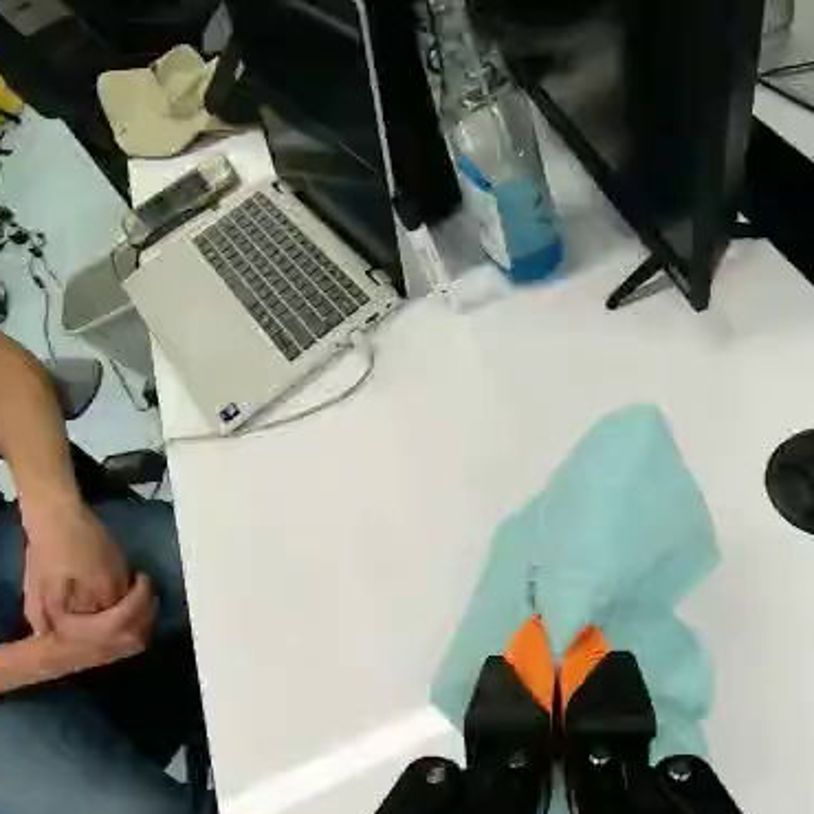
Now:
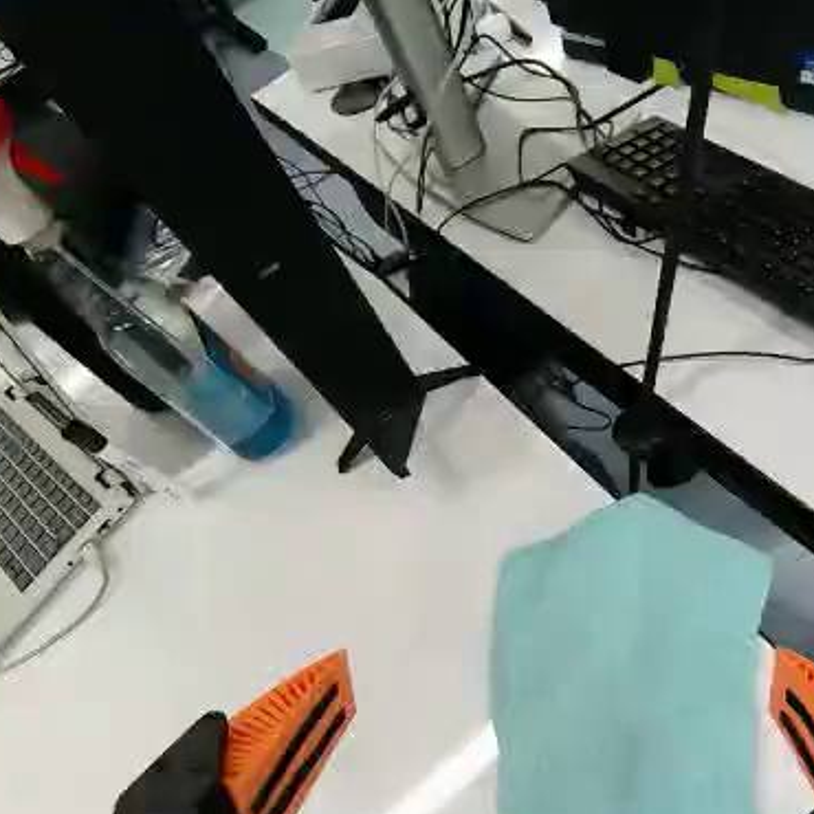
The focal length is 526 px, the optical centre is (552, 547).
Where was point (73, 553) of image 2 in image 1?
[341, 336]
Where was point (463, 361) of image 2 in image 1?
[747, 223]
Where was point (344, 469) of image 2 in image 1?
[612, 306]
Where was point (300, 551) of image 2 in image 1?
[563, 372]
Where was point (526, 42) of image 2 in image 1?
out of view
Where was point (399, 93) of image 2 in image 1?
out of view
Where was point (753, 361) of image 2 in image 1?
out of view
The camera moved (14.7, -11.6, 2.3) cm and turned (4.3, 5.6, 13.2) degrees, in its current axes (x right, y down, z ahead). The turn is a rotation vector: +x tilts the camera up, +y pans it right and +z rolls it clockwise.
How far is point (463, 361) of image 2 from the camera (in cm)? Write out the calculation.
Same point in image 1: (747, 223)
Lens distortion: small
Corrected for the turn = (747, 223) rotated by (-4.3, -5.6, -13.2) degrees = (615, 254)
Parallax in x = 615 - 463 = 152 px
Pixels from centre = 615 - 552 = 63 px
Depth = (focal length * move right - pixels from centre * move ahead) / parallax = (526 * 14.7 - 63 * 2.3) / 152 = (7732.2 - 144.9) / 152 = 7587.3 / 152 = 49.9 cm
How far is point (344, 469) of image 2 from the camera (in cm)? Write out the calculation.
Same point in image 1: (612, 306)
Lens distortion: small
Corrected for the turn = (612, 306) rotated by (-4.3, -5.6, -13.2) degrees = (509, 351)
Parallax in x = 509 - 344 = 165 px
Pixels from centre = 509 - 552 = -43 px
Depth = (focal length * move right - pixels from centre * move ahead) / parallax = (526 * 14.7 - (-43) * 2.3) / 165 = (7732.2 - (-98.9)) / 165 = 7831.1 / 165 = 47.5 cm
